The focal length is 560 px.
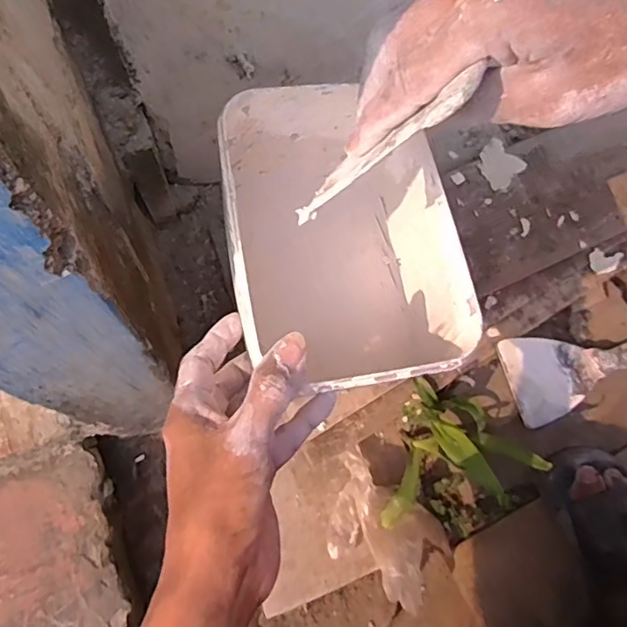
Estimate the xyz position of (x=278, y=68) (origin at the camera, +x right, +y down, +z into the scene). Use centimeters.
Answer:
(-3.4, -23.8, 52.4)

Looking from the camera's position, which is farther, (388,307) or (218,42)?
(218,42)

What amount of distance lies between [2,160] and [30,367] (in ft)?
0.643

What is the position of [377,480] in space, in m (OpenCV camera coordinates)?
(0.071, 0.187, 0.662)

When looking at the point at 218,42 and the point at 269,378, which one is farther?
the point at 218,42

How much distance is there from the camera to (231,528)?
10.20 inches

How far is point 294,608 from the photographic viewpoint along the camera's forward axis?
61.7 cm

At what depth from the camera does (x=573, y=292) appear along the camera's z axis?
678mm

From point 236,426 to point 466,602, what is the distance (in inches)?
19.57

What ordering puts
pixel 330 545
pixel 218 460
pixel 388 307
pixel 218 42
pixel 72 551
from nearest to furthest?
pixel 218 460 < pixel 388 307 < pixel 218 42 < pixel 72 551 < pixel 330 545

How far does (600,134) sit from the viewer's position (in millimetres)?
687

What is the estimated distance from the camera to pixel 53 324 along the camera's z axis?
28.3cm

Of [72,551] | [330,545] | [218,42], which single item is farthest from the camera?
[330,545]

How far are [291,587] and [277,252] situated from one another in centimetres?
39.4

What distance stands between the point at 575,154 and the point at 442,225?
423mm

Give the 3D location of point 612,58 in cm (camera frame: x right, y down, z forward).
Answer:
(10.0, -8.6, 18.6)

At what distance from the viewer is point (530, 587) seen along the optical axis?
2.109 ft

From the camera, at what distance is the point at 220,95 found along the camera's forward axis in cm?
52.6

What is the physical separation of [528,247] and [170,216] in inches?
16.23

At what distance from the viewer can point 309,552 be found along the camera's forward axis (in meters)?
0.633

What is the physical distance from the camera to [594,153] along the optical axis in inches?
26.83

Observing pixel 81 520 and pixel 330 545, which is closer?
pixel 81 520

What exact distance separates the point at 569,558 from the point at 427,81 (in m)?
0.614
